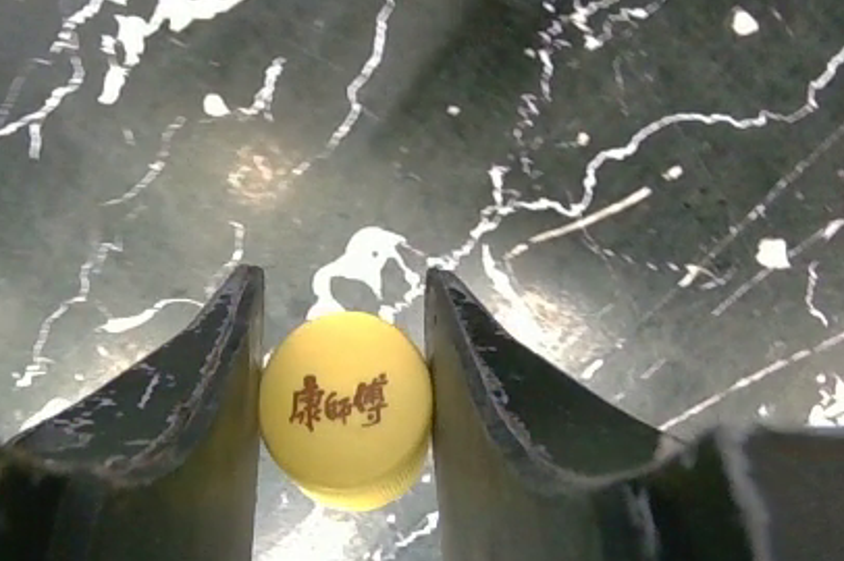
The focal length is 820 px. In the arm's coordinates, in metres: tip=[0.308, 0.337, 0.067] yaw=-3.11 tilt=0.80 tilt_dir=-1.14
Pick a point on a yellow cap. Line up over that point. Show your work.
Yellow cap: at (346, 387)
Where the gripper would land: (436, 236)
Gap right in the picture ~ 0.011 m (as if seen from straight overhead; perspective puts the point's pixel left of the landing spot)
Gap up in the picture ~ -0.005 m
Picture right, in the arm's axes = (cos(yaw), sin(yaw)) = (cos(-3.11), sin(-3.11)) = (-1.000, -0.032)
Picture up, in the arm's axes = (-sin(yaw), cos(yaw)) = (0.032, -1.000)
Move = gap right * picture right + gap up * picture up = 0.011 * (-1.000, -0.032) + (-0.005) * (0.032, -1.000) = (-0.011, 0.005) m
Goal = tip + move = (0.308, 0.337) + (-0.011, 0.005) = (0.297, 0.342) m
Length of the move = sqrt((-0.011)**2 + 0.005**2) = 0.012 m
Lined up before moving (within 0.02 m)? 0.012 < 0.02, so yes
